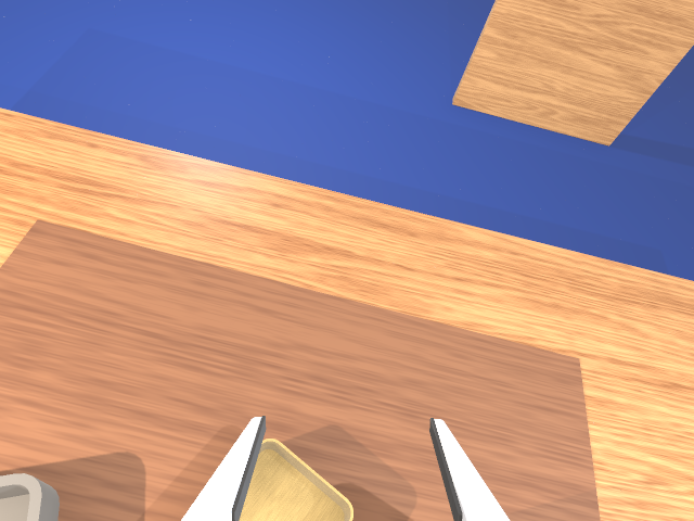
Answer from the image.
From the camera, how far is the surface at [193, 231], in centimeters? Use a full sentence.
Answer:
The estimated depth of the surface at [193, 231] from the camera is 55.4 centimeters.
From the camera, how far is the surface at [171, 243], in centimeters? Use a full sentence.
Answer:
The estimated depth of the surface at [171, 243] from the camera is 53.9 centimeters.
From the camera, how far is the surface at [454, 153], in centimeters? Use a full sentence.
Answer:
The estimated depth of the surface at [454, 153] from the camera is 171.9 centimeters.
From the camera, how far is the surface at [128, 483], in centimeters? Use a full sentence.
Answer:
The estimated depth of the surface at [128, 483] from the camera is 39.5 centimeters.
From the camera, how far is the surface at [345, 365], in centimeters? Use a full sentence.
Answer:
The estimated depth of the surface at [345, 365] from the camera is 49.2 centimeters.
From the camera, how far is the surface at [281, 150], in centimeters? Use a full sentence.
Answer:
The estimated depth of the surface at [281, 150] from the camera is 156.0 centimeters.
